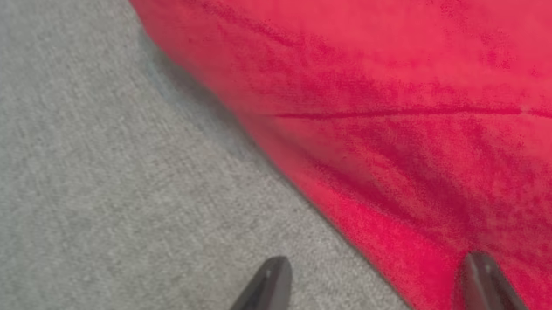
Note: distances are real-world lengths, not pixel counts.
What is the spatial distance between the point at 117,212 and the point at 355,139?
6.9 cm

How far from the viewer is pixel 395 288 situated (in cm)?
10.0

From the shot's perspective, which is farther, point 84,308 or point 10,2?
point 10,2

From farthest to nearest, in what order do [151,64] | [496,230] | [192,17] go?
1. [151,64]
2. [192,17]
3. [496,230]

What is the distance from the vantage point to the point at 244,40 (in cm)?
11.0

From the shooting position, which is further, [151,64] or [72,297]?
[151,64]

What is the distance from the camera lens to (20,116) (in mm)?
153

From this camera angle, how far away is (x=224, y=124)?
135mm

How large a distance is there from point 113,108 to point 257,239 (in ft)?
0.210

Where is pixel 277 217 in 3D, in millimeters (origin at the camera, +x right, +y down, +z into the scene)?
(0, 17, 116)

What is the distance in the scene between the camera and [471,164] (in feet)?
0.306

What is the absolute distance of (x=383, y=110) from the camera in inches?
3.88

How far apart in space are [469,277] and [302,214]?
4.7 centimetres

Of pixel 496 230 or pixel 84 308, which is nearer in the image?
pixel 496 230

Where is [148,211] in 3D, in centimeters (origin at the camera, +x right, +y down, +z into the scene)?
(-3.4, 1.6, 12.6)

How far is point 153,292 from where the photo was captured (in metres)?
0.113

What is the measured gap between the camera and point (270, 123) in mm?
115

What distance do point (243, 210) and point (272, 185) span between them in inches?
0.41

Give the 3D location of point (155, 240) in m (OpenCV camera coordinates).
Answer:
(-0.032, 0.023, 0.121)

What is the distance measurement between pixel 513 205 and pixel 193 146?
89mm

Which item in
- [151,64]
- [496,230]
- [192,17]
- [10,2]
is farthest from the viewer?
[10,2]

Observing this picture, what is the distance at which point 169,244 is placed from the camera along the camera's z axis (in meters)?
0.119

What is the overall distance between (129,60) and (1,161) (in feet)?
0.156
